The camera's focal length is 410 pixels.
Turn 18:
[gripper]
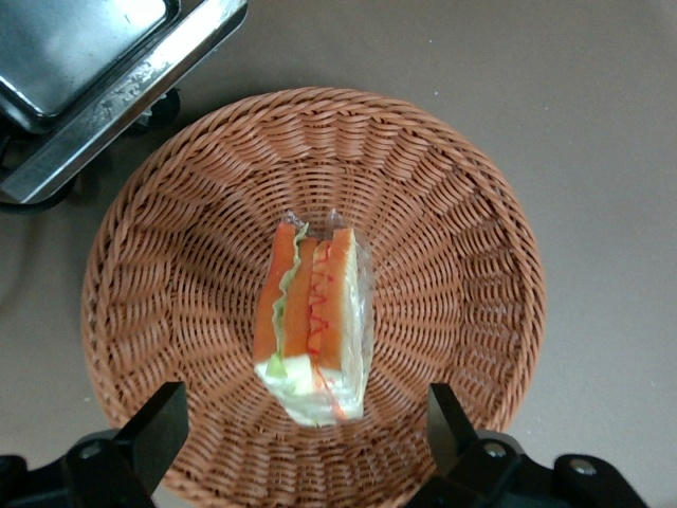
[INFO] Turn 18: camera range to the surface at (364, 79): 29.1 cm
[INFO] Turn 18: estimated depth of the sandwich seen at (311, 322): 19.5 cm
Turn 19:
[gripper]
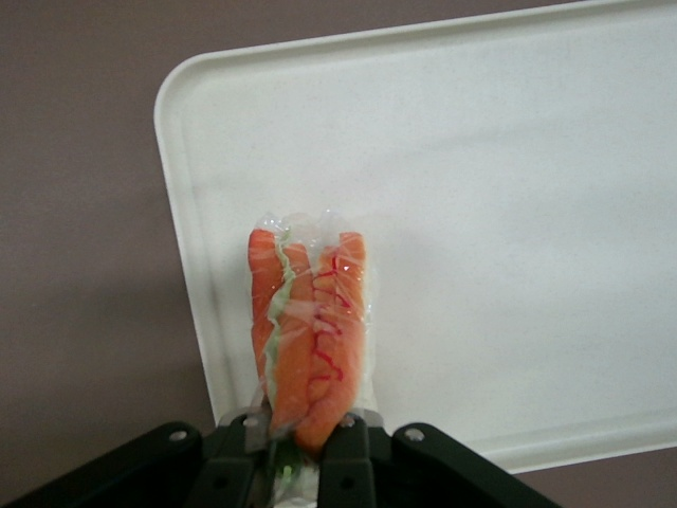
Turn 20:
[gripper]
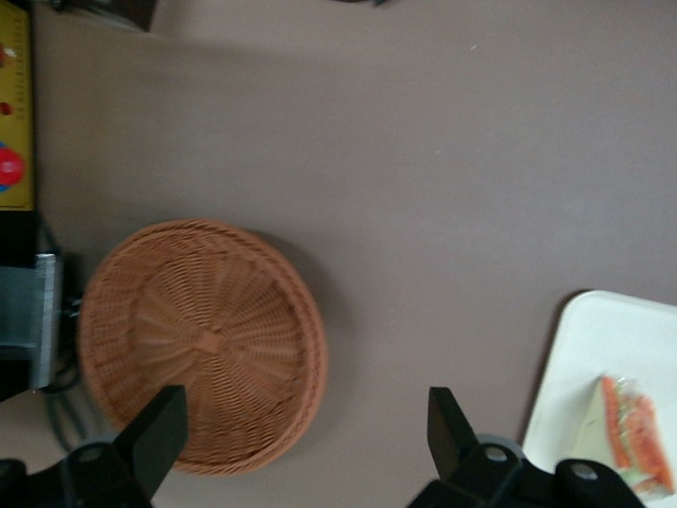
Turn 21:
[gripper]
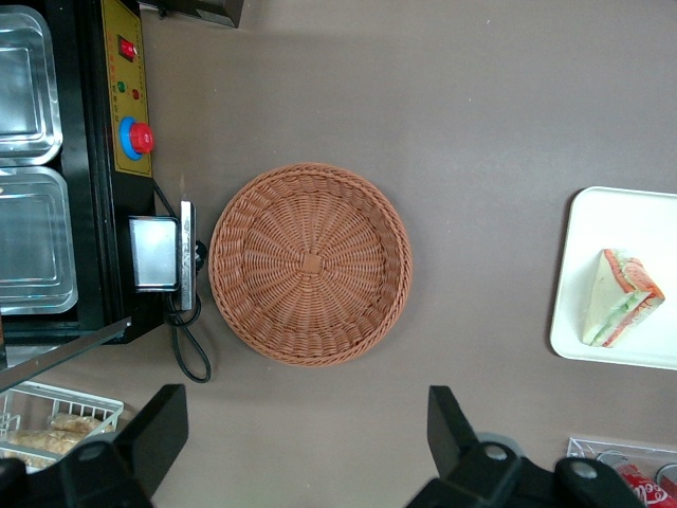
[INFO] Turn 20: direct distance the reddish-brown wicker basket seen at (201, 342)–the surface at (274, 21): 37.7 cm
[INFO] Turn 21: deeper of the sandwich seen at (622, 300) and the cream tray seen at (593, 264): the cream tray
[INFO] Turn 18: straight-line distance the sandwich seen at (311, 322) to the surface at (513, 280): 15.3 cm
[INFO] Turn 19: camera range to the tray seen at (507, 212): 24.1 cm
